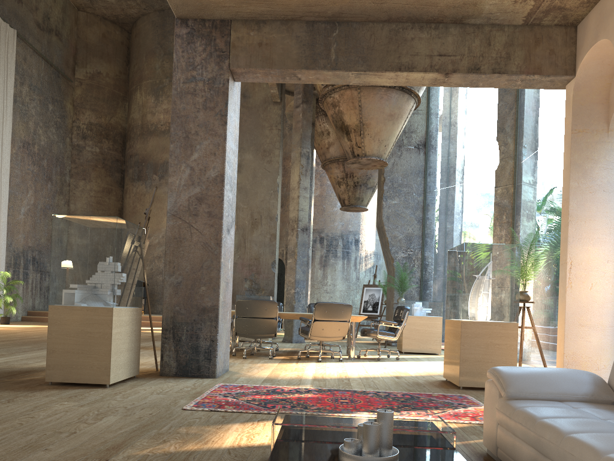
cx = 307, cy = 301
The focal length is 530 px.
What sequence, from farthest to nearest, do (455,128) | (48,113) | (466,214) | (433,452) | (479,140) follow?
(466,214)
(455,128)
(48,113)
(479,140)
(433,452)

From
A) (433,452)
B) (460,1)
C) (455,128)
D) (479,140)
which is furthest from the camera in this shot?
(455,128)

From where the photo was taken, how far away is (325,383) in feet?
18.2

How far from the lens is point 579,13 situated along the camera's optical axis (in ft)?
17.4

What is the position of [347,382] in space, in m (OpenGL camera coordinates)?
(0.44, -0.87, -5.71)

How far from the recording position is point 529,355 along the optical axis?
996 inches

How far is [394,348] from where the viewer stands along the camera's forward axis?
37.0ft

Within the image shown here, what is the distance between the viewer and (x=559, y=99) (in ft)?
45.6

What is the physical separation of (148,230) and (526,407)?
16.0 ft

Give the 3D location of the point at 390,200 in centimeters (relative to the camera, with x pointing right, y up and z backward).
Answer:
(191, 231, -1201)

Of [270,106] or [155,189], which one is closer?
[155,189]

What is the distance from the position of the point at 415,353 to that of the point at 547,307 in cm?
1943

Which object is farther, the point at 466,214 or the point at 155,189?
the point at 466,214

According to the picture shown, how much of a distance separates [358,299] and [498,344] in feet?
45.3

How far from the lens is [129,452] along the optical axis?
108 inches

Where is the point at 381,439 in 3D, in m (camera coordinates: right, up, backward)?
(0.29, -0.54, -2.08)

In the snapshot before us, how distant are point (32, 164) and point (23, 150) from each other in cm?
60

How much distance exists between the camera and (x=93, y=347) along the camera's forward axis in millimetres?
4741

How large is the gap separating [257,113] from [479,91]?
25.3ft

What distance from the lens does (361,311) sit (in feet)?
49.2

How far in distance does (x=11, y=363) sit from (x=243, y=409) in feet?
12.3

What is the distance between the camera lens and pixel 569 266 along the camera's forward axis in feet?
18.2

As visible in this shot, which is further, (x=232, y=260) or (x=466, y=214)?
(x=466, y=214)
